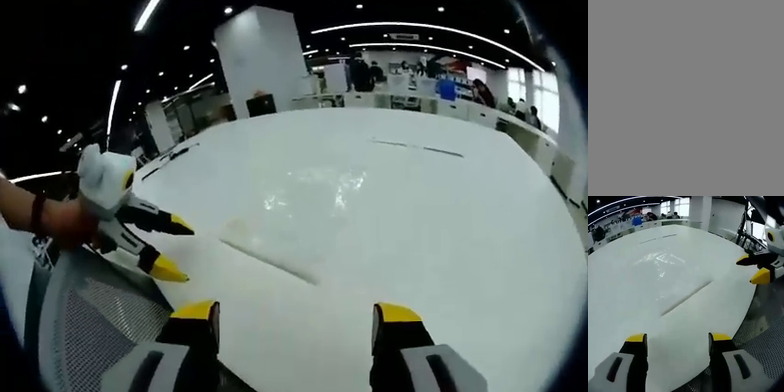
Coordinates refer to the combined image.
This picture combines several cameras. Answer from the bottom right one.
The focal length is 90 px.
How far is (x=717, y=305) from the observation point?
0.184 m

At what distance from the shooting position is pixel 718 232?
11.917 feet

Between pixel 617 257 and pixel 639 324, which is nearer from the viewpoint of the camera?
pixel 639 324

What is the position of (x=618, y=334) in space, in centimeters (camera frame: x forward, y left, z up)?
(11.5, 12.9, -8.2)

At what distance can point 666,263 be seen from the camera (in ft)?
0.861

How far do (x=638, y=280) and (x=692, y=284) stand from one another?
0.471 feet

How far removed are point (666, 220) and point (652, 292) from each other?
9.750 ft

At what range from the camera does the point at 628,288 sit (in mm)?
185

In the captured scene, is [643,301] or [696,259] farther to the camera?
[696,259]

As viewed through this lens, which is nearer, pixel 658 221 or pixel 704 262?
pixel 704 262

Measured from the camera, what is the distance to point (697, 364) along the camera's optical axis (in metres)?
0.108

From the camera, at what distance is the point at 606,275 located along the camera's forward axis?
0.686 feet

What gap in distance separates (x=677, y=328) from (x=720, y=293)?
5.37 inches

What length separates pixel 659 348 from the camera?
119mm

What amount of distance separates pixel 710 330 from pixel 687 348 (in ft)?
0.179

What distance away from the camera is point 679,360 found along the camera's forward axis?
0.110m

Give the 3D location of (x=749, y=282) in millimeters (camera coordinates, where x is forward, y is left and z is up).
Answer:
(259, -243, 42)
